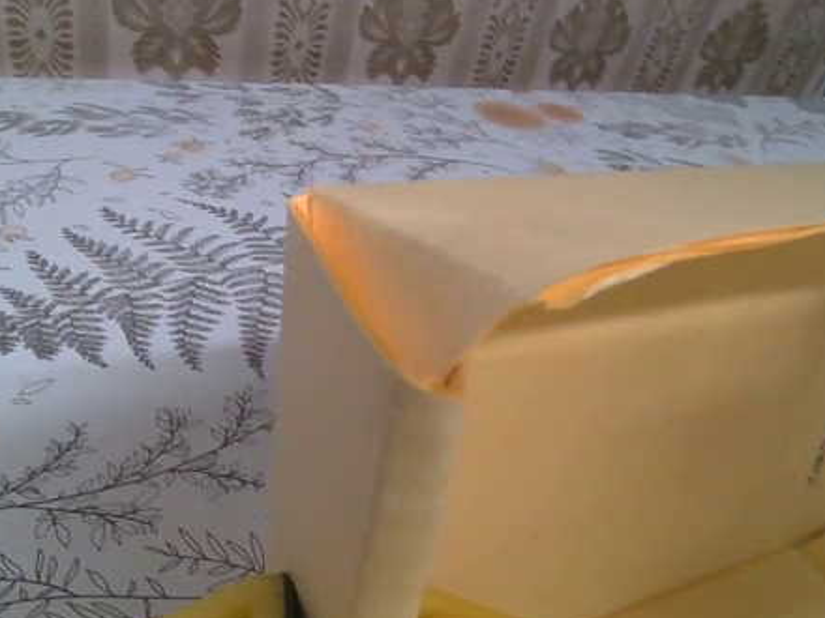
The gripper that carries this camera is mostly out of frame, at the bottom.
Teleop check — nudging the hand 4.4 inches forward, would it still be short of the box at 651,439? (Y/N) N
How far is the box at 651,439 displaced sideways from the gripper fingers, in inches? right by 2.5 inches
